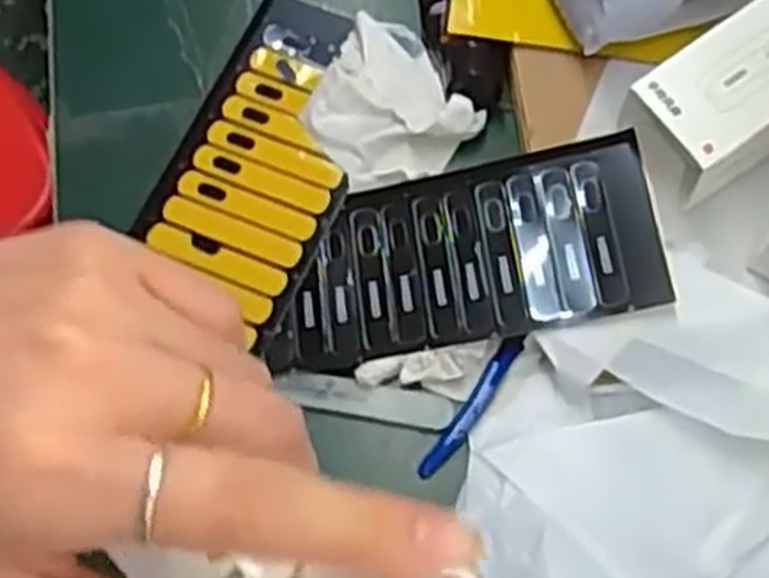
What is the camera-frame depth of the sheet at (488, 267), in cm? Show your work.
Edges: (258, 342), (665, 252)
Physical size parallel to the image plane ≈ 24.7 cm
Size in pixels = √((665 - 258)² + (342 - 252)²) = 417 px
Focal length ≈ 1040 px
Depth = focal length · physical size / size in pixels = 1040 · 24.7 / 417 = 61.6 cm
